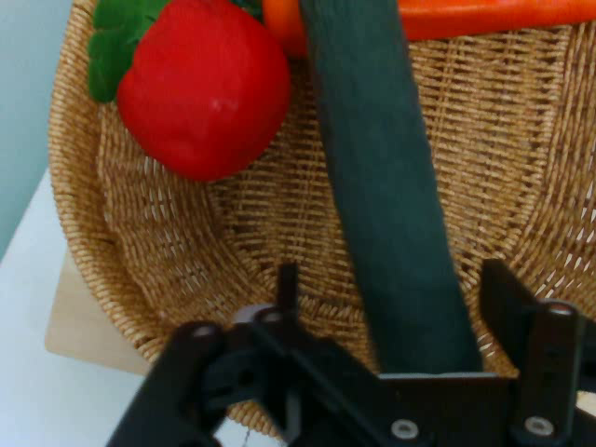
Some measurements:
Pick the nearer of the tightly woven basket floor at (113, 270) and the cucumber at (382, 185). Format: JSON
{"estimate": "cucumber"}

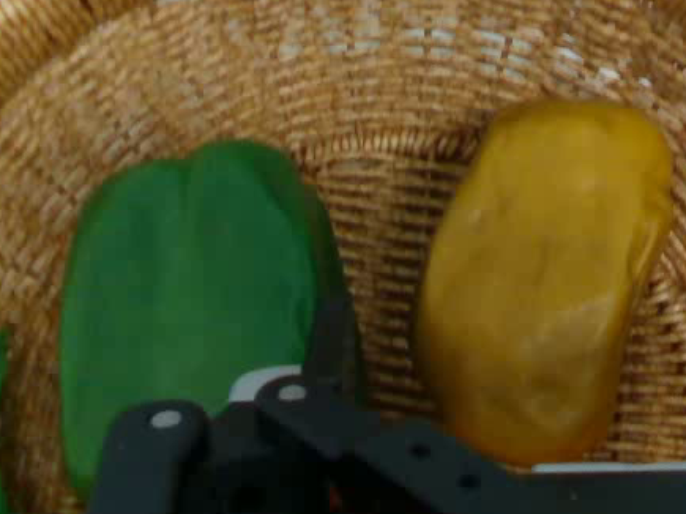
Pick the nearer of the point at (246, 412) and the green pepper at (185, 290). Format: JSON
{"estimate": "point at (246, 412)"}

